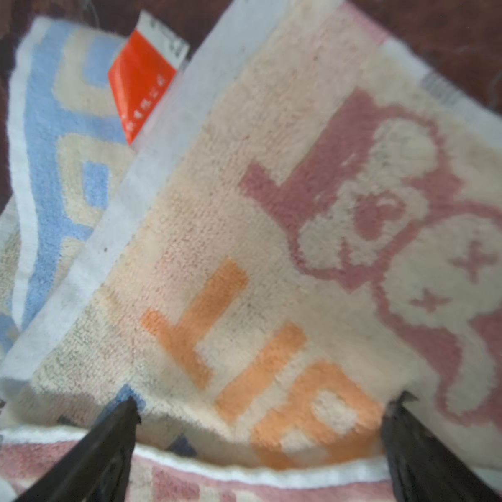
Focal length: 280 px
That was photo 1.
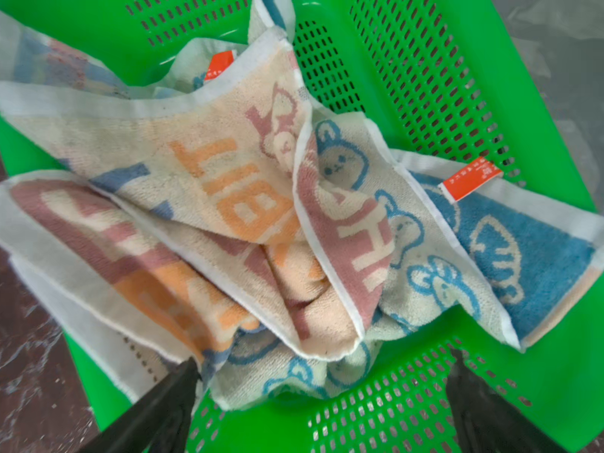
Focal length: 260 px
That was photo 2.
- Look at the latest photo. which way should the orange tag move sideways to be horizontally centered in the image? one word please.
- left
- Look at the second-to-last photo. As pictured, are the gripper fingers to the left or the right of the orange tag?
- right
